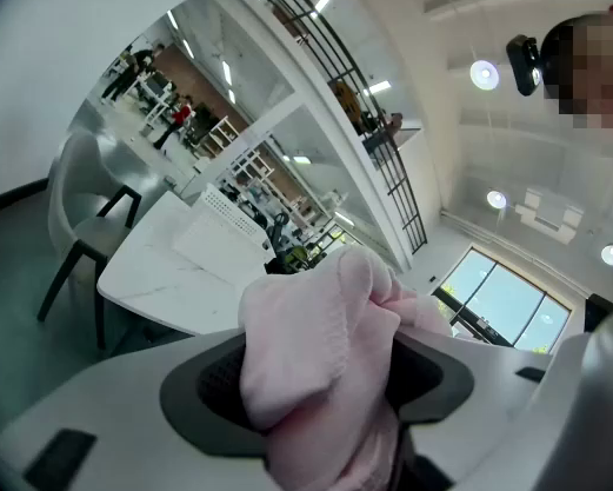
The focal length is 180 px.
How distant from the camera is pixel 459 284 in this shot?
13.480ft

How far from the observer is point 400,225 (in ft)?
13.245

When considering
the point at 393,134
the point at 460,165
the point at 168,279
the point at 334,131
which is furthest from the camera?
the point at 460,165

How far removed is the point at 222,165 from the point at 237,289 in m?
2.374

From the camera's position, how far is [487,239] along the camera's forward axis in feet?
11.861

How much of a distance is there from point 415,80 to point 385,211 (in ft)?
10.322

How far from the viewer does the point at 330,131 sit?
258.8 cm

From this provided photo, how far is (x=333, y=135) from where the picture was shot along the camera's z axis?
2.641 m

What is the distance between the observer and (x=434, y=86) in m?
2.641

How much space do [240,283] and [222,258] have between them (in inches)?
6.20

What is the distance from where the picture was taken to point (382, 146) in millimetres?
3209

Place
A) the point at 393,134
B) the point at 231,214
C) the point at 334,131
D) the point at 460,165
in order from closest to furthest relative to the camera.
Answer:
the point at 231,214 < the point at 334,131 < the point at 393,134 < the point at 460,165

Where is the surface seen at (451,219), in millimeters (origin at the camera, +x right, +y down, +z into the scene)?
(4699, -808, 4710)

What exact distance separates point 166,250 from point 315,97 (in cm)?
296.8

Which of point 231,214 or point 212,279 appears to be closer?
point 212,279

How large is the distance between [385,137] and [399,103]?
6.148 feet

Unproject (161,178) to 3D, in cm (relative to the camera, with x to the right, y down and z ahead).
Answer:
(-229.2, -101.6, 229.8)

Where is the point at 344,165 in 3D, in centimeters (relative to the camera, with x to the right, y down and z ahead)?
(66.3, -144.0, 296.3)

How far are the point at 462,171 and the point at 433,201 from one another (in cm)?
139.2

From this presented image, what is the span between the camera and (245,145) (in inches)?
92.92

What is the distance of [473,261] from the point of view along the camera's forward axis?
410.2cm

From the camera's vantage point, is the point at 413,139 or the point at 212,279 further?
the point at 413,139

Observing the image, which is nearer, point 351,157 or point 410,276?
point 351,157
